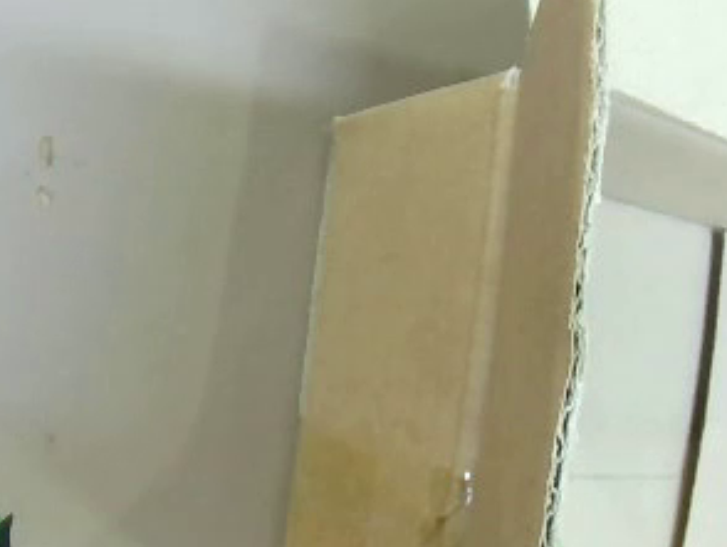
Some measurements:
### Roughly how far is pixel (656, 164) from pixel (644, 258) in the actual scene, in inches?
approx 3.5 inches

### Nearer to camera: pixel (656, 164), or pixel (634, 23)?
Pretty sure it's pixel (634, 23).

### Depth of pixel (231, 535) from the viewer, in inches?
It's about 11.9 inches away.

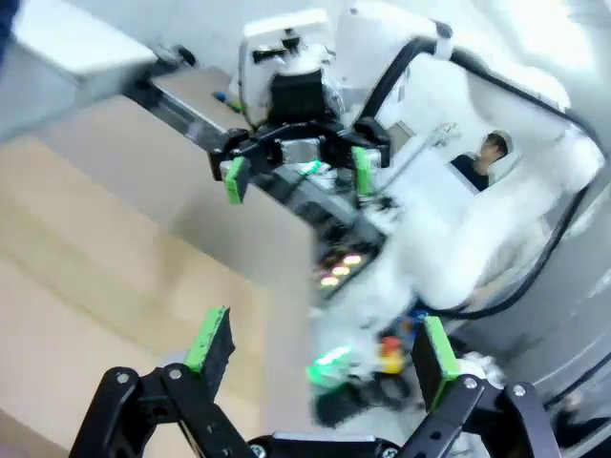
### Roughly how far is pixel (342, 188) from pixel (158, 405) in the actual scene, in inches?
approx 71.7 inches

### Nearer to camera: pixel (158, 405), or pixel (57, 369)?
Pretty sure it's pixel (158, 405).

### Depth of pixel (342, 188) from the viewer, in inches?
It's about 73.7 inches away.

